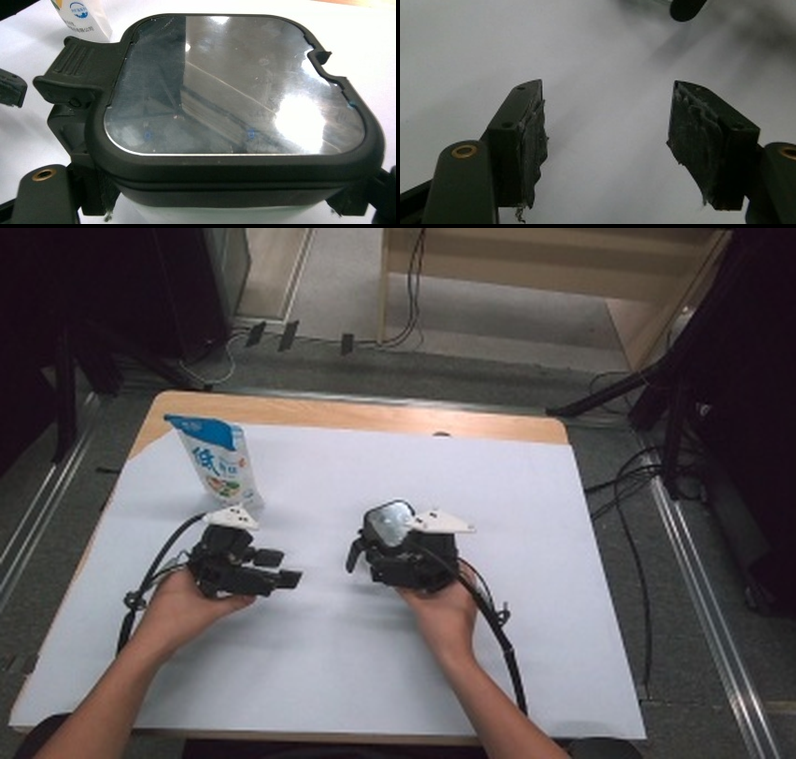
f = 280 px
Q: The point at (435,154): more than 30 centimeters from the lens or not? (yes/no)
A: No
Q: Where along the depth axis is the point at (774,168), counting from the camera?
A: 6.5 centimeters
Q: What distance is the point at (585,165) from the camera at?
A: 14.2 centimeters
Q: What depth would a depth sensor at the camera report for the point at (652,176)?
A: 15.3 centimeters
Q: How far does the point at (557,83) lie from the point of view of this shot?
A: 15.3 centimeters
